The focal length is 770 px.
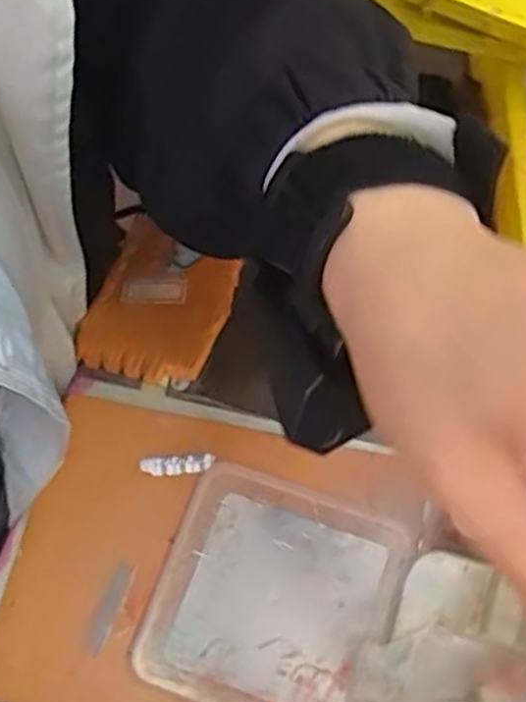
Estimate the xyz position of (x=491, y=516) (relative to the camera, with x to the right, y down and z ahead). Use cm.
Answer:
(5.4, 3.9, 17.8)

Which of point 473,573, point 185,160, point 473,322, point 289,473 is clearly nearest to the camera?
point 473,322

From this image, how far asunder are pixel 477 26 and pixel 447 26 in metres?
0.020

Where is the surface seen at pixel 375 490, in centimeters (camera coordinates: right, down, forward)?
(5.6, 7.0, 37.8)

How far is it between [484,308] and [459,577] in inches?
8.13

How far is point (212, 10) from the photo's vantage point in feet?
0.824

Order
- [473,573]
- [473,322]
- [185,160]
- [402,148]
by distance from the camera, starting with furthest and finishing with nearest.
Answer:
[473,573]
[185,160]
[402,148]
[473,322]

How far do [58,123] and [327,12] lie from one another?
96mm

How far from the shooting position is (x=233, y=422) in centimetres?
39.5

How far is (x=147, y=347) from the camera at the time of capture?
1.317 ft

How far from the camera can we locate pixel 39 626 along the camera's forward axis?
1.143 ft

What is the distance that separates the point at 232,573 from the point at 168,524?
39mm

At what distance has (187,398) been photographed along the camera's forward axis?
40.2 centimetres

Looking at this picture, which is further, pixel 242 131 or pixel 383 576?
pixel 383 576

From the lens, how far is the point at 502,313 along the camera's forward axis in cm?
16.6

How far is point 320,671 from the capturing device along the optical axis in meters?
0.336

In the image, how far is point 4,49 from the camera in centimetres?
23.0

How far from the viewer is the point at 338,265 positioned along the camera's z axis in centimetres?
21.5

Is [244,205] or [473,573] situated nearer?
[244,205]

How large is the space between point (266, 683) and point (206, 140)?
0.764 ft

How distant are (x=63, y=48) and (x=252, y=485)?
215 millimetres

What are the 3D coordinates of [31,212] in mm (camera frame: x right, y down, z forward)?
(-93, -55, 314)

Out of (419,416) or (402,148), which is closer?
(419,416)
